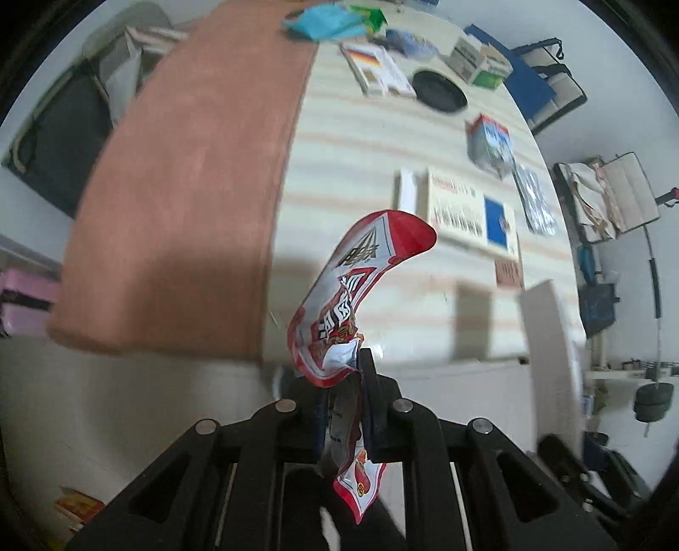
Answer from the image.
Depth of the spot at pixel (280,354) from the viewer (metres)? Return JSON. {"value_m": 0.268}
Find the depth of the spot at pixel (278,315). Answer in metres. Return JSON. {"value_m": 0.276}
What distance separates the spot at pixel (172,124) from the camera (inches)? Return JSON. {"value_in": 11.5}
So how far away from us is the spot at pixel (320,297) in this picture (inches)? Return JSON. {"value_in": 4.0}
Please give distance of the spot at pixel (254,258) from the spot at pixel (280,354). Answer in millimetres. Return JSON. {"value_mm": 110}
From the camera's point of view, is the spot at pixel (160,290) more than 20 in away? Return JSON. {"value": false}
